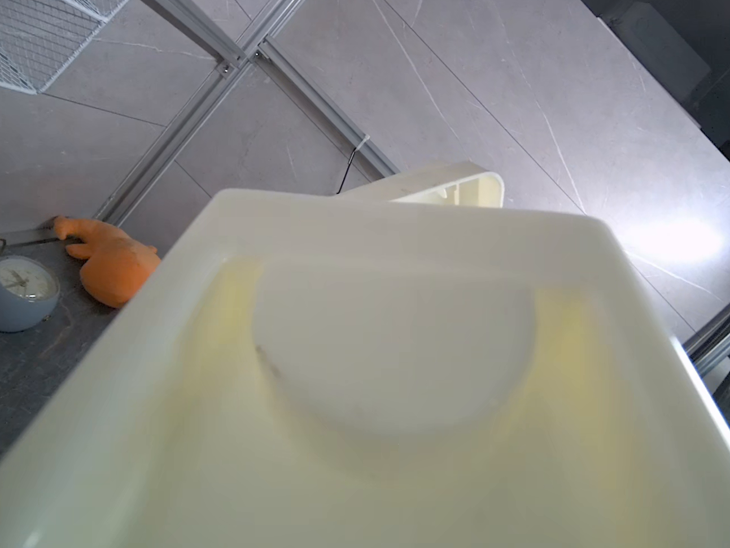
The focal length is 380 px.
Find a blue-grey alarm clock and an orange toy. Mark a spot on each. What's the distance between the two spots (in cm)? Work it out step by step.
Blue-grey alarm clock: pixel (11, 290), depth ≈ 44.9 cm
Orange toy: pixel (123, 261), depth ≈ 59.9 cm
Gap in the image plane ≈ 4.5 cm
Depth gap = 59.9 - 44.9 = 15.0 cm
Total distance = √(gap in the image plane² + depth gap²) = √(4.5² + 15.0²) = 15.7 cm
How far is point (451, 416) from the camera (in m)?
0.09
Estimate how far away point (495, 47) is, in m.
0.71
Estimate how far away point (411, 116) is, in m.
0.74
